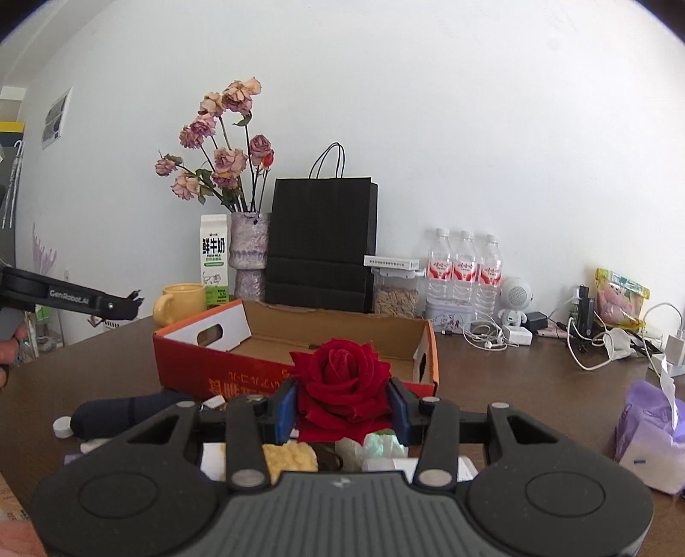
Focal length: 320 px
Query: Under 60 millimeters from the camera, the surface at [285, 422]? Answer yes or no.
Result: no
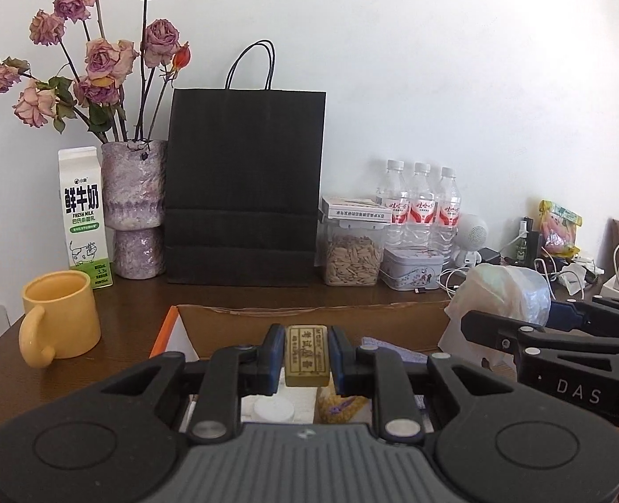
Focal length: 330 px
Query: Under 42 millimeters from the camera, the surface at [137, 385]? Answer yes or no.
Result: no
